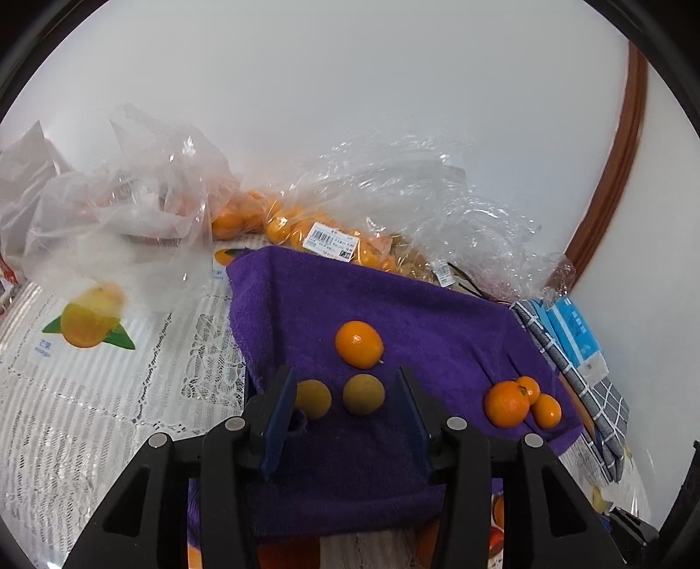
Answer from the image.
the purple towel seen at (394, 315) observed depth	27 centimeters
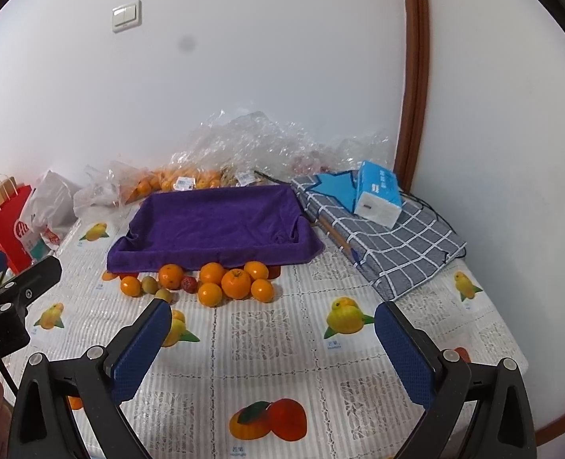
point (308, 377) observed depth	24 centimeters
